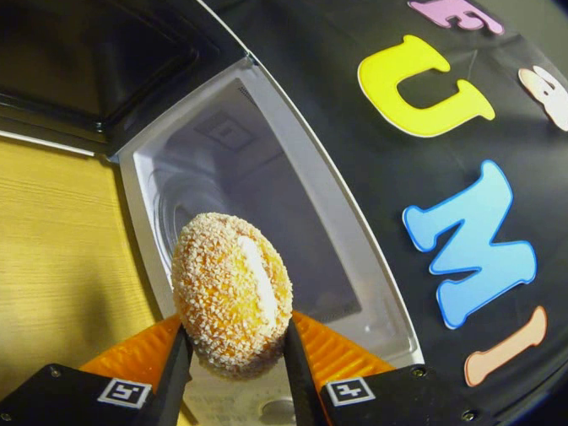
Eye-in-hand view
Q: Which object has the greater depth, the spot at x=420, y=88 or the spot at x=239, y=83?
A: Farther: the spot at x=420, y=88
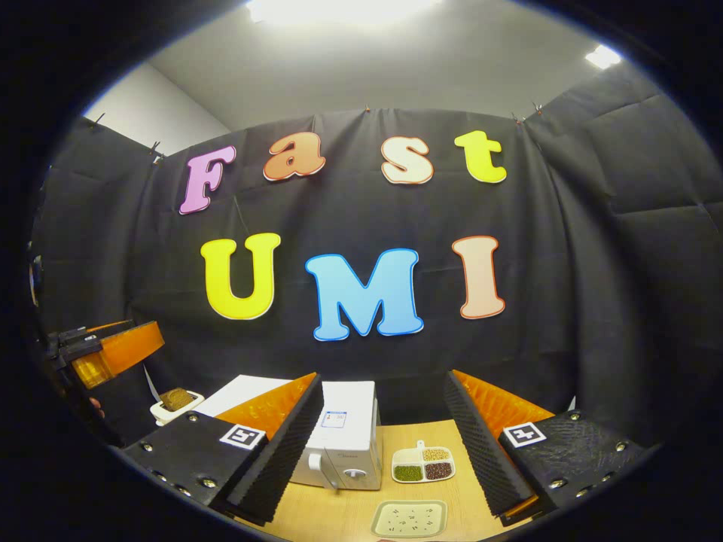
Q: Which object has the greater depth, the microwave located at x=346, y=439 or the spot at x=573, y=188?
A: Farther: the spot at x=573, y=188
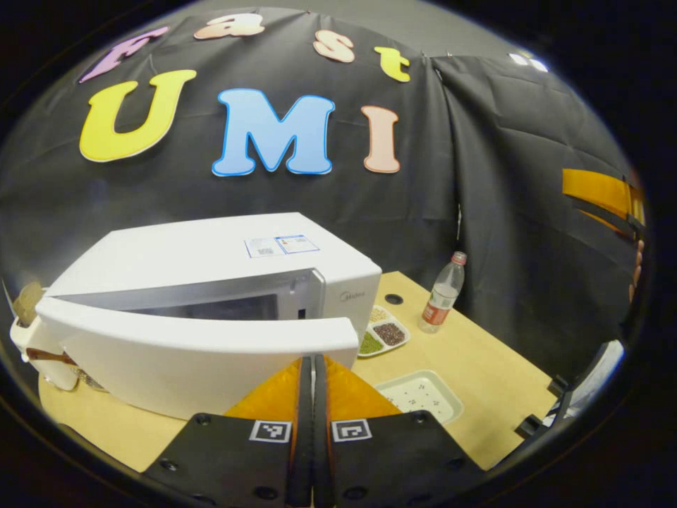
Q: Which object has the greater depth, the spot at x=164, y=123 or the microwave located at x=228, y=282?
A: Farther: the spot at x=164, y=123
